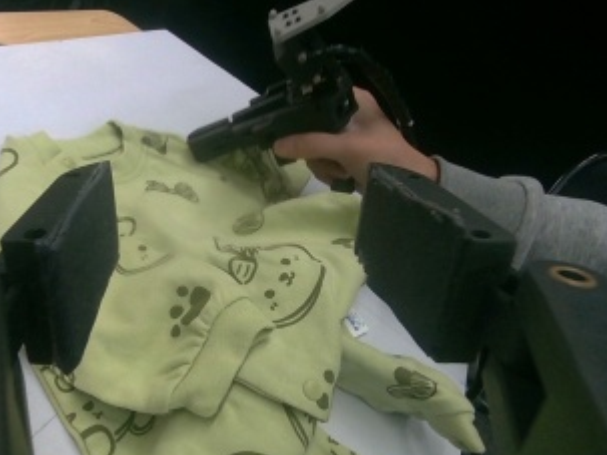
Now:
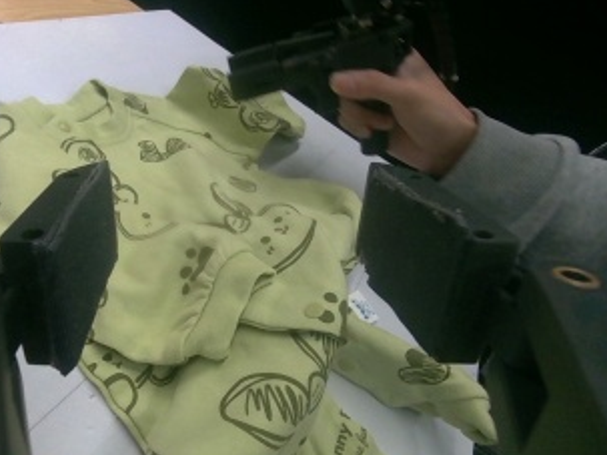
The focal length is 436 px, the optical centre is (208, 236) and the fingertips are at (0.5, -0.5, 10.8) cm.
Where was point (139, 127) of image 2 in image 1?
[151, 167]
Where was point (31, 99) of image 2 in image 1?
[41, 134]
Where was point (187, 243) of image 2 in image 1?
[180, 280]
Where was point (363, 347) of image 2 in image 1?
[353, 366]
